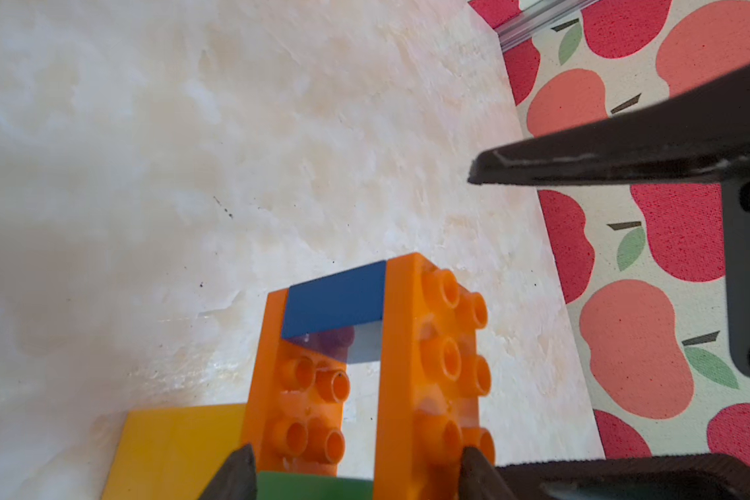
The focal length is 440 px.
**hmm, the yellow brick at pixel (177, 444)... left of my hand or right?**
left

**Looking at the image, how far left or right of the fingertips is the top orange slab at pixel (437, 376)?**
right 17 mm

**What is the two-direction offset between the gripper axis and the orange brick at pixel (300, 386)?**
left 14 mm; up 2 mm

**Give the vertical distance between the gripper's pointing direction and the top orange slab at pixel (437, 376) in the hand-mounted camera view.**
up 20 mm

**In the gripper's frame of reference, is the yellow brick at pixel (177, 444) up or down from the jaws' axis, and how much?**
down 41 mm

